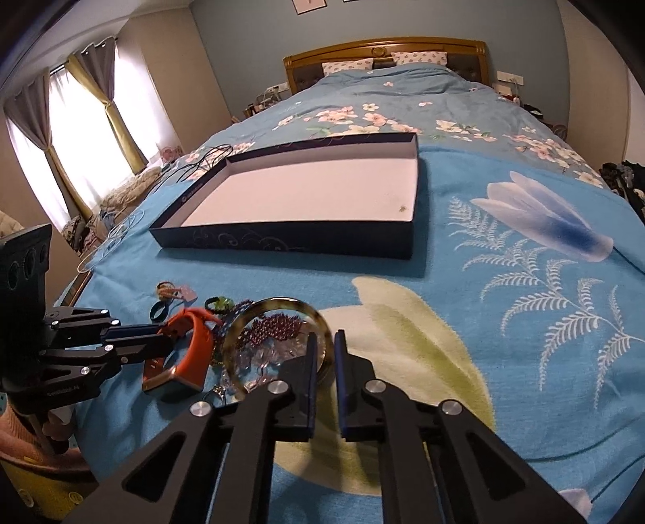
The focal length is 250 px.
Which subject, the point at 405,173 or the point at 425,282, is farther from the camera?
the point at 405,173

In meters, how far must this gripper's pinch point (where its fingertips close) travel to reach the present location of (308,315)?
0.021

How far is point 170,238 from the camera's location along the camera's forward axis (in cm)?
24.4

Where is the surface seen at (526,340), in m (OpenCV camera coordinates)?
(0.114, 0.034, 0.101)

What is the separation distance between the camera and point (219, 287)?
0.190 metres

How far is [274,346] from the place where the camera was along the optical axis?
0.132 metres

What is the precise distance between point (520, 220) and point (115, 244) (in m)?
0.598

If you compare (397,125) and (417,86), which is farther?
(417,86)

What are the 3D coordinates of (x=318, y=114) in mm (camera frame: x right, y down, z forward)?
(-18, -528, 669)

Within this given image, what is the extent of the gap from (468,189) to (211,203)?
0.317 m

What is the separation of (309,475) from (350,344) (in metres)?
0.074

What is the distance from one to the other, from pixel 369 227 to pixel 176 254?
8.52 inches

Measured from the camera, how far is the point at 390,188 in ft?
0.737

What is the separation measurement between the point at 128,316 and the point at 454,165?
387 mm

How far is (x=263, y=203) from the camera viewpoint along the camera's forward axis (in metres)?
0.262

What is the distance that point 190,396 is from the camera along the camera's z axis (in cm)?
13.0

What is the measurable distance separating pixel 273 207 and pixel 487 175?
236 millimetres

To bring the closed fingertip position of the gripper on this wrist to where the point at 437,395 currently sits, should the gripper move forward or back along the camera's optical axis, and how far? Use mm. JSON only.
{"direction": "back", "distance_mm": 29}

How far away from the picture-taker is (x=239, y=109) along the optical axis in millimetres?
2263

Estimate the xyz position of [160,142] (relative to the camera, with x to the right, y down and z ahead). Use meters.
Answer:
(-1.763, -1.479, 1.931)

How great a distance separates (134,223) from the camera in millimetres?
382

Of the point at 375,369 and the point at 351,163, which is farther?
the point at 351,163

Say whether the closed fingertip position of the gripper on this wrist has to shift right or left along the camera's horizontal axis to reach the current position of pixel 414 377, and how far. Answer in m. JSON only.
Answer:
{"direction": "right", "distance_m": 0.044}

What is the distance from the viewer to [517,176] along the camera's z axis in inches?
7.80

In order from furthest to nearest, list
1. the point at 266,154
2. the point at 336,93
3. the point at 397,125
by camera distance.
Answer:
the point at 336,93 → the point at 397,125 → the point at 266,154

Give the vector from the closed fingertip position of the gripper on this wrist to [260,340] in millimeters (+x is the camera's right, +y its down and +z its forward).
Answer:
(-37, -2, 6)

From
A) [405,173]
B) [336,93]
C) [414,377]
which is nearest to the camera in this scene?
[414,377]
